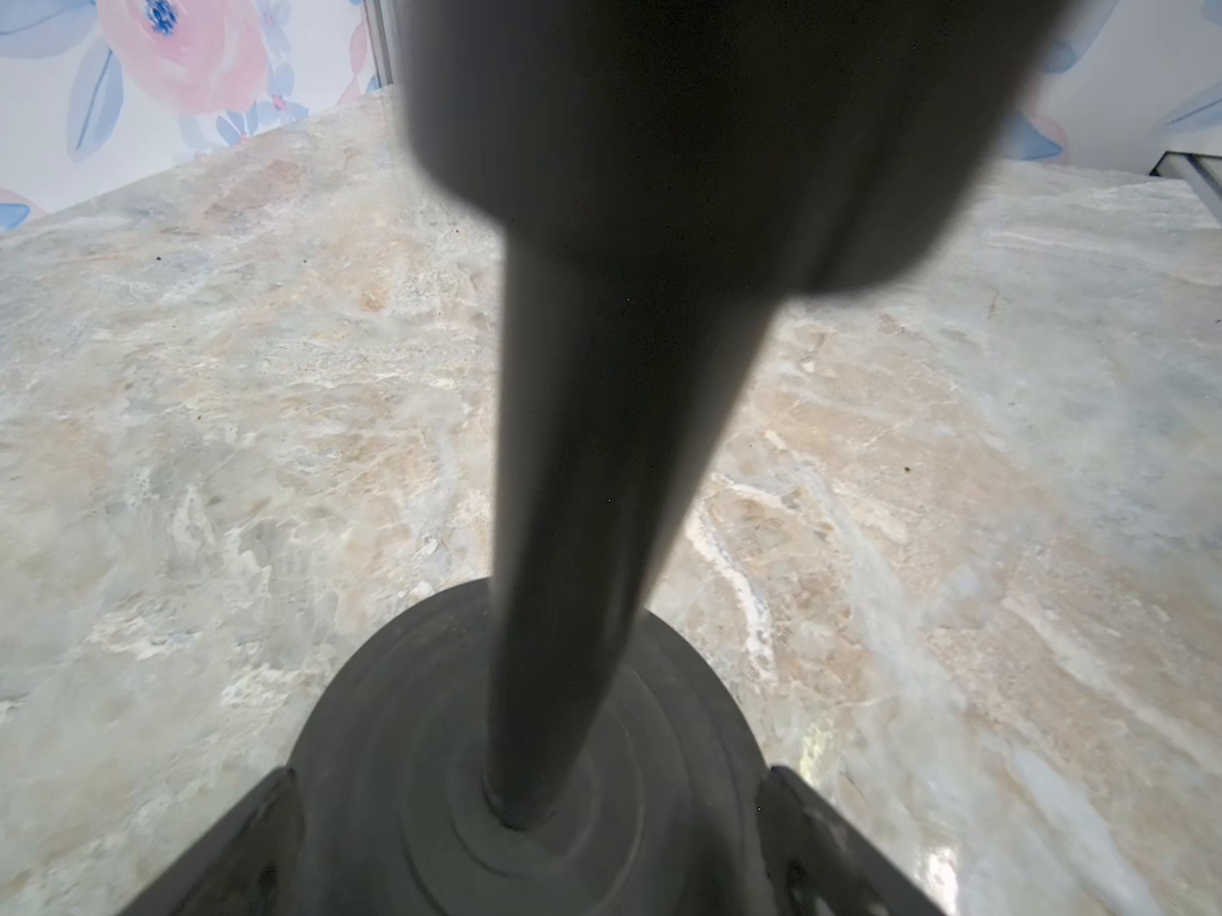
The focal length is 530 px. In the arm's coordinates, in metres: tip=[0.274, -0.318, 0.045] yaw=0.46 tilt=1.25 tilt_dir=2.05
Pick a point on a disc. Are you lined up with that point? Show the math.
Disc: at (637, 871)
Going straight down, the gripper lands at: (537, 803)
Error right in the image ≈ 0.020 m
Error up in the image ≈ -0.008 m
Image right, in the arm's axes = (cos(yaw), sin(yaw)) = (cos(0.46), sin(0.46)) = (0.896, 0.444)
Image up, in the arm's axes = (-sin(yaw), cos(yaw)) = (-0.444, 0.896)
Move = error right × image right + error up × image up = 0.020 × (0.896, 0.444) + (-0.008) × (-0.444, 0.896) = (0.021, 0.002) m
Goal = tip + move = (0.274, -0.318) + (0.021, 0.002) = (0.295, -0.316) m
Distance to move = √(0.021² + 0.002²) = 0.021 m
Lined up (within 0.02 m)? 0.021 ≥ 0.02, so no
